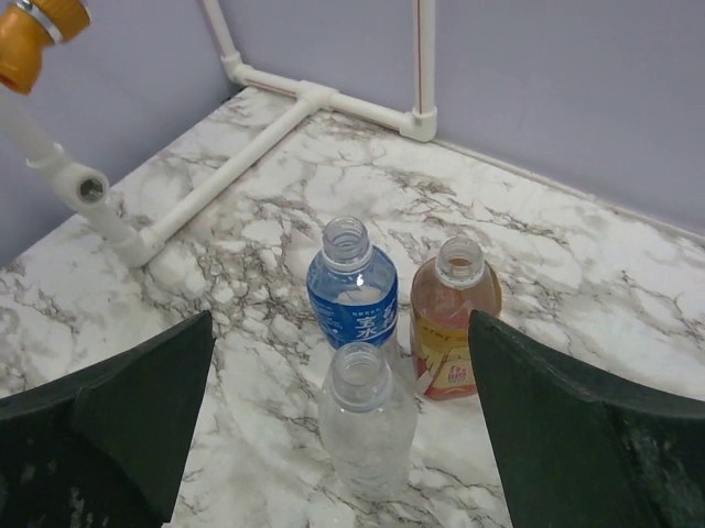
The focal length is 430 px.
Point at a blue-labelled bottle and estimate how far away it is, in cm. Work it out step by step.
Pixel: (350, 279)
Edges: (307, 285), (397, 285)
Span in the image = 397 - 307 = 90 px
Physical span: about 5.9 cm
Depth = focal length * physical span / span in the image = 430 * 5.9 / 90 = 28.2 cm
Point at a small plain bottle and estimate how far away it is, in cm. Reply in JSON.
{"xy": [368, 413], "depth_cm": 21.7}
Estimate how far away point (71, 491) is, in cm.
7.6
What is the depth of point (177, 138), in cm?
73.8
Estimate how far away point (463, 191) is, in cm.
54.9
